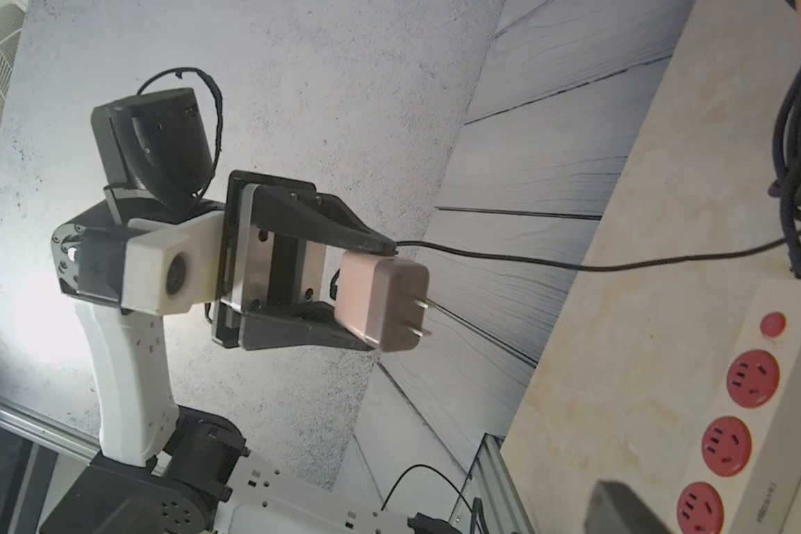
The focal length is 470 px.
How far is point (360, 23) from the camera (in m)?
0.715
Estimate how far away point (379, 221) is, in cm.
74.0
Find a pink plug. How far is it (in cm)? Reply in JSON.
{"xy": [380, 304], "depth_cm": 20.6}
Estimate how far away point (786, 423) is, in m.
0.278
